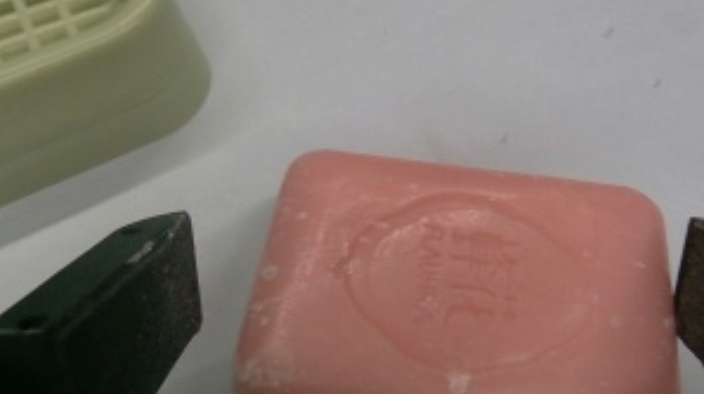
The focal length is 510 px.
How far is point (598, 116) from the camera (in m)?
0.143
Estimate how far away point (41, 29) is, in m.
0.133
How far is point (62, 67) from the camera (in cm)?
11.0
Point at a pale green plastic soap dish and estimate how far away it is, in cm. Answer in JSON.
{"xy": [46, 69], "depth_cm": 10.8}
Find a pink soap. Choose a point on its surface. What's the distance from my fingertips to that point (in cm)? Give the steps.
Where the fingertips would meet: at (426, 239), depth ≈ 11.4 cm
Pink soap: at (461, 322), depth ≈ 8.8 cm
Ahead = object depth - fingertip depth = 8.8 - 11.4 = -2.6 cm
Right of the fingertips ≈ 0.4 cm
Down from the fingertips ≈ 1.3 cm
Distance = sqrt(ahead^2 + right^2 + down^2) = sqrt((-2.6)^2 + 0.4^2 + 1.3^2) = 2.9 cm
